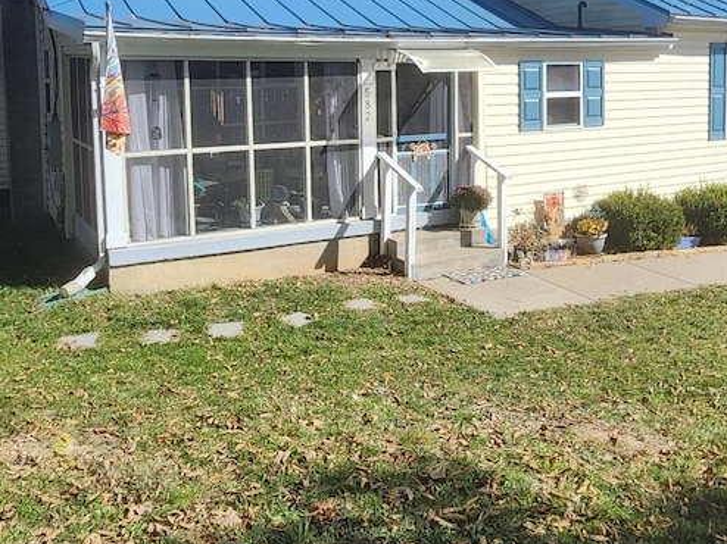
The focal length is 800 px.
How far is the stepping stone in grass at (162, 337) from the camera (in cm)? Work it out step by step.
Edges: (141, 338), (179, 336)
True span ≈ 33.3 cm
Span in pixels = √((179 - 141)² + (338 - 336)²) = 38 px
Depth = focal length · true span / span in pixels = 800 · 33.3 / 38 = 701.1 cm
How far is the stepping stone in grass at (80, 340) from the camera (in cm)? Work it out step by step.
Edges: (56, 346), (98, 339)
True span ≈ 35.8 cm
Span in pixels = √((98 - 56)² + (346 - 339)²) = 43 px
Depth = focal length · true span / span in pixels = 800 · 35.8 / 43 = 666.0 cm
